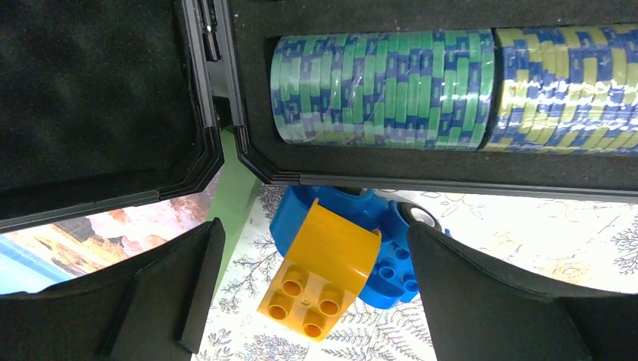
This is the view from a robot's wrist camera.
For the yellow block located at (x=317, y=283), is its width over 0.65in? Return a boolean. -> True
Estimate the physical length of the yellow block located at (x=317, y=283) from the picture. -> Approx. 2in
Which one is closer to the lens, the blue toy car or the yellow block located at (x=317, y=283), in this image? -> The yellow block
